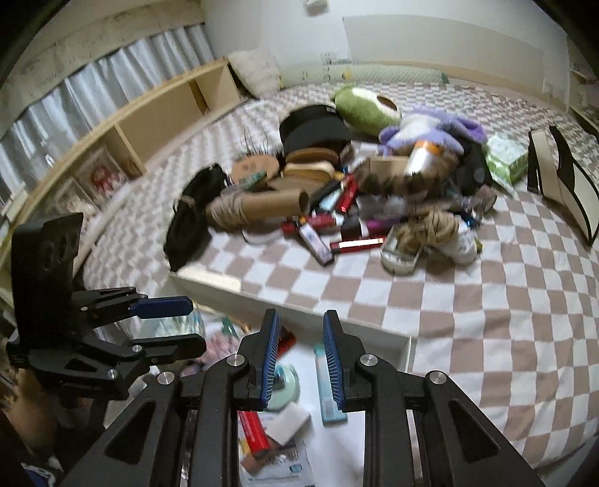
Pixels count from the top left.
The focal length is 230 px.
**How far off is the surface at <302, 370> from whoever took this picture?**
219 mm

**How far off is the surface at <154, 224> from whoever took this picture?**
482 mm

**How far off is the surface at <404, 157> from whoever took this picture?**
312 mm

